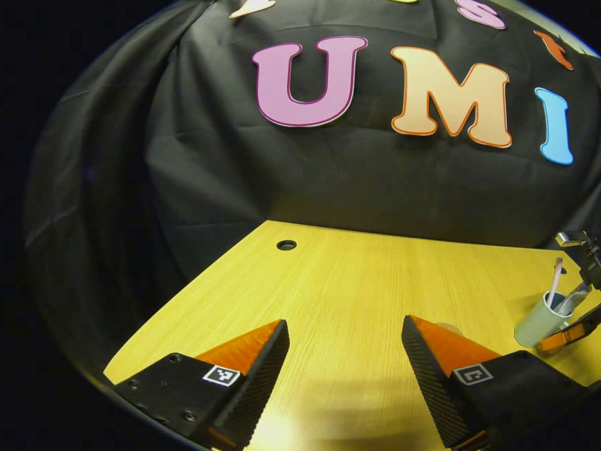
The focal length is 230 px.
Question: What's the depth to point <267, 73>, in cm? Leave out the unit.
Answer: 45.1

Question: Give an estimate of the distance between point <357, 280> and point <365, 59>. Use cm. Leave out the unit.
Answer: 59.2

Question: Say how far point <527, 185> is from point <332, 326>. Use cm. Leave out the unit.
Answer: 69.0

